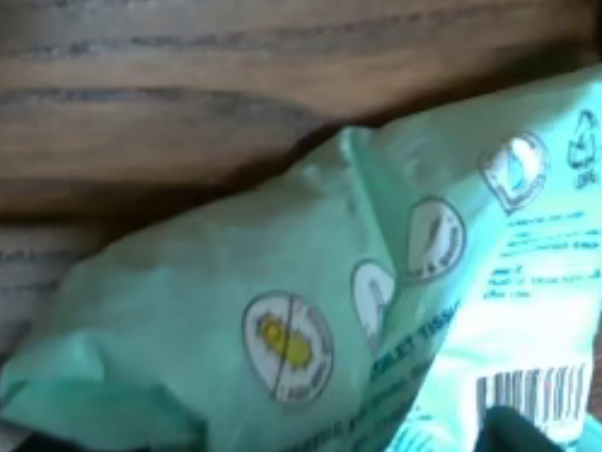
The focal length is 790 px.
- What's the camera depth reading for the surface at x=110, y=85? Tell me briefly.
- Around 4.4 inches.
- Find out if the surface at x=450, y=238 is farther than 6 inches from the camera
Return a boolean.
- False
- What is the depth value of the surface at x=90, y=230? Tell me briefly.
- Estimated at 4.7 inches.
- What's the camera depth reading for the surface at x=264, y=27? Tell me briefly.
- Roughly 4.7 inches.
